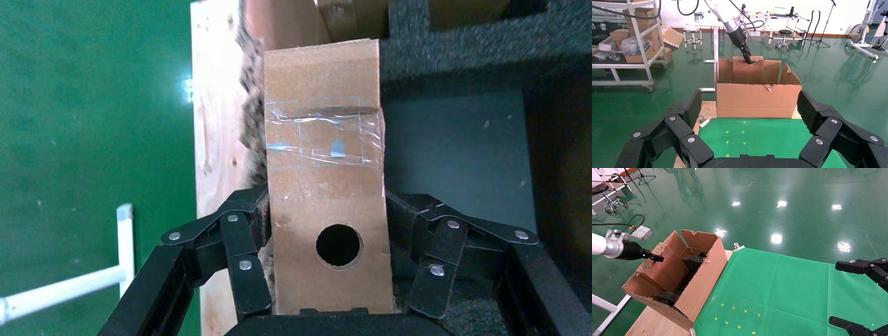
What's the distance to the spot at 48,77 from the camera position? In meters, please. A rough figure will do.
That's 0.50 m.

Can you tell if the spot at 553,158 is closer to the camera than the spot at 32,281? Answer yes or no.
Yes

So which is further, the spot at 172,159 or the spot at 463,44?
The spot at 172,159 is the farther one.

Length of the straight line joining the spot at 56,100 and the spot at 32,281? In meters, please. A rough figure will do.
Somewhere around 0.30 m.

